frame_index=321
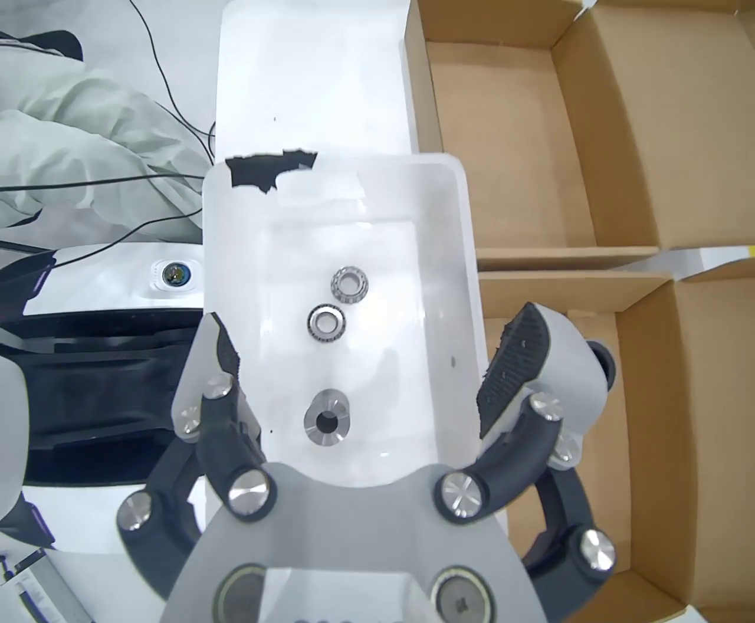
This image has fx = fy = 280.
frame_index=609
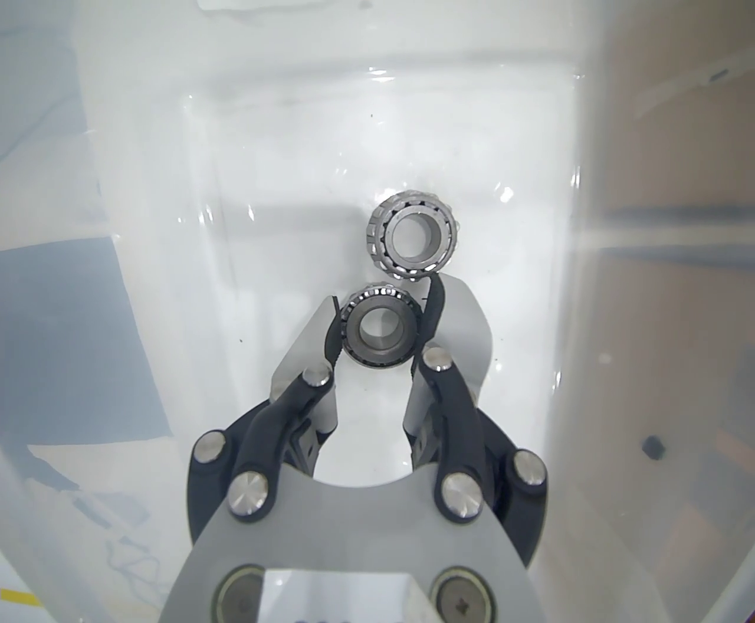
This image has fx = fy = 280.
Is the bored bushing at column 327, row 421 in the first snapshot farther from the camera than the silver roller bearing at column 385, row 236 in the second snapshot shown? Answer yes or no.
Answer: Yes.
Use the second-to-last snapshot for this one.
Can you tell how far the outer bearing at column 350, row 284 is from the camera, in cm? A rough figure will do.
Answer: 29 centimetres.
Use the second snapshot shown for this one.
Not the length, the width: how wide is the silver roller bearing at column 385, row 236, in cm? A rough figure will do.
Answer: 4 centimetres.
